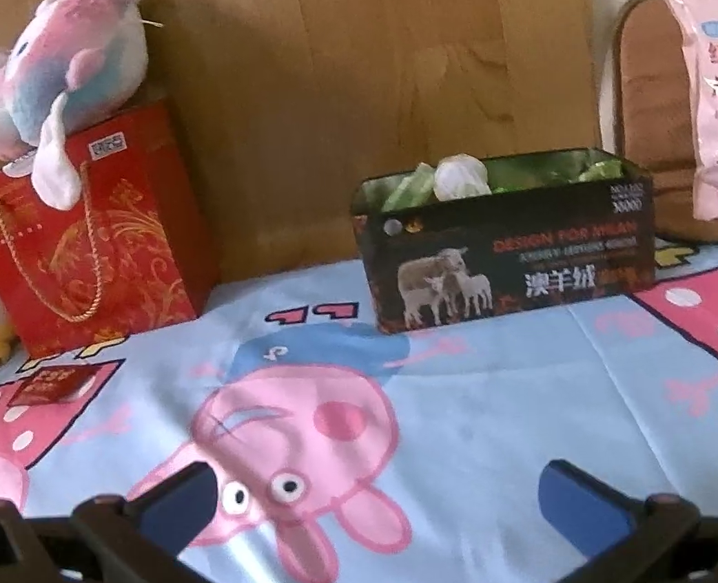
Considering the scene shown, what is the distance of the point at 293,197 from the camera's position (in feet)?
1.671

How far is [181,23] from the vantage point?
43.0 cm

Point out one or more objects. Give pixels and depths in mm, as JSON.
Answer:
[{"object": "small red packet", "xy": [52, 386], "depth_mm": 372}, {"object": "dark box", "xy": [510, 259], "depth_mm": 317}, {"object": "pink plush toy", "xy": [55, 80], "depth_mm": 323}, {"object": "wooden board", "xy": [344, 45], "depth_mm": 437}, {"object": "red gift bag", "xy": [89, 238], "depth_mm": 406}]

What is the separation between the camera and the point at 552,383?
0.845 feet

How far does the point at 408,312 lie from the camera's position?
336mm

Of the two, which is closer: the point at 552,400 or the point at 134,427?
the point at 552,400

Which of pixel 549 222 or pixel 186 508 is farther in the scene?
pixel 549 222

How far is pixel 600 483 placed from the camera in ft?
0.352

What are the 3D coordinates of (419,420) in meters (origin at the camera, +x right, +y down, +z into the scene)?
(0.031, 0.066, 0.256)

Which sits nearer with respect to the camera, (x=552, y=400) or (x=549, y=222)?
(x=552, y=400)

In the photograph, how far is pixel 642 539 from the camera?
70 mm

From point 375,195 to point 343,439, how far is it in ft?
0.740

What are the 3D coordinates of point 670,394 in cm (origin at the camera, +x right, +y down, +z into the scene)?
(15.9, 4.9, 22.5)

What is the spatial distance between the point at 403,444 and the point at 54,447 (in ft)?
0.806

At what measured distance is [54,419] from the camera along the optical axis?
1.102 ft

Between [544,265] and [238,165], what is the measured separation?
317 millimetres

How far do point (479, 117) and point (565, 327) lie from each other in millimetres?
254

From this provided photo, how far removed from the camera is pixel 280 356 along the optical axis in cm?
34.6
